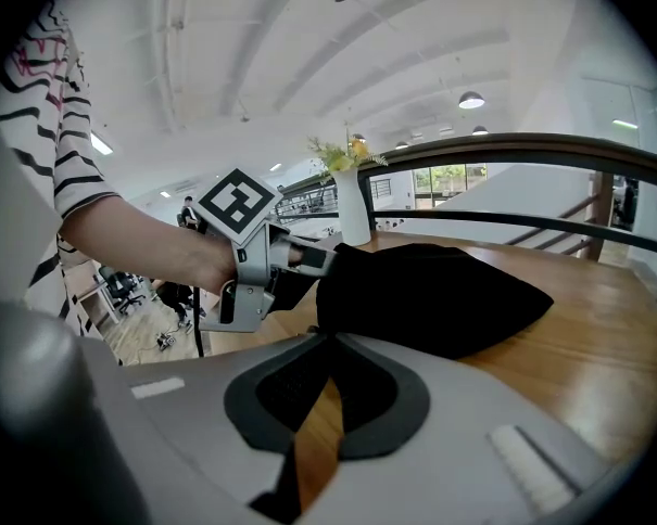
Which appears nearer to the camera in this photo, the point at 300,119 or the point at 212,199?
the point at 212,199

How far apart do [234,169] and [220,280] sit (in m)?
0.113

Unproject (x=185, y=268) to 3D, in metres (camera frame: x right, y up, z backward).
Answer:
(-0.142, -0.007, -0.135)

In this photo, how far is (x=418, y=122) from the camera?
338.1 cm

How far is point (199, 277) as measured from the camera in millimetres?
143

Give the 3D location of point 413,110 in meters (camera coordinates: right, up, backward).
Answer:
(2.185, 3.954, -2.986)

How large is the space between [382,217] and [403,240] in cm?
23.5

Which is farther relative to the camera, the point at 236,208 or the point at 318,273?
the point at 318,273

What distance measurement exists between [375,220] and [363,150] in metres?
0.397

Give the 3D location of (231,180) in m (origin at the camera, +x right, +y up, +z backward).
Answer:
(-0.095, 0.079, -0.137)

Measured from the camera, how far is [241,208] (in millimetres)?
137

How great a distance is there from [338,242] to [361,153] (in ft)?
1.028

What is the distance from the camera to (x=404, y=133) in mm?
3987

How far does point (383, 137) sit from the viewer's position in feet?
14.071

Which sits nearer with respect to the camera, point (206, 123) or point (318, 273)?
point (318, 273)

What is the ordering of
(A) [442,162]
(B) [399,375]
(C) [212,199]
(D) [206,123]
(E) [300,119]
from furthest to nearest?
(E) [300,119]
(D) [206,123]
(A) [442,162]
(C) [212,199]
(B) [399,375]

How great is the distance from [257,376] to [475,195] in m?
1.963

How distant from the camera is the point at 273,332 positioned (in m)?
0.271

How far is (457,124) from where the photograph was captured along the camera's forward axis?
2833mm

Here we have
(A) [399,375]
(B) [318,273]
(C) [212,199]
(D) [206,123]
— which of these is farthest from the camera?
(D) [206,123]

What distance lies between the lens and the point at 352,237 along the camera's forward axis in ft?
1.684

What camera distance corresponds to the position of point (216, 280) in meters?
0.150
